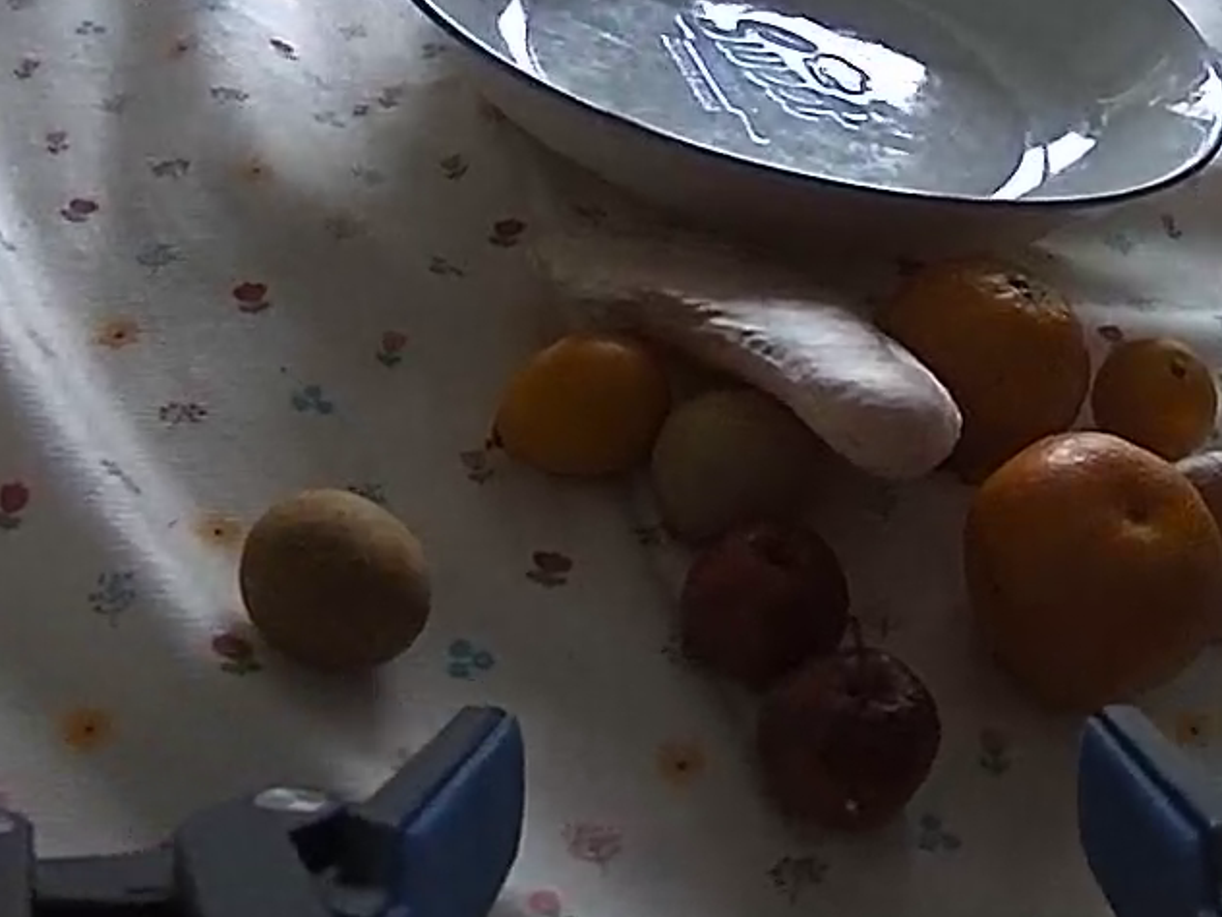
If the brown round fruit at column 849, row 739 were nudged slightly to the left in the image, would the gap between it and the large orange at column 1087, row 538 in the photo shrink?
no
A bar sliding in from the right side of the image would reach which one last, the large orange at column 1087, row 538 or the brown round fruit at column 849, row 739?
the brown round fruit
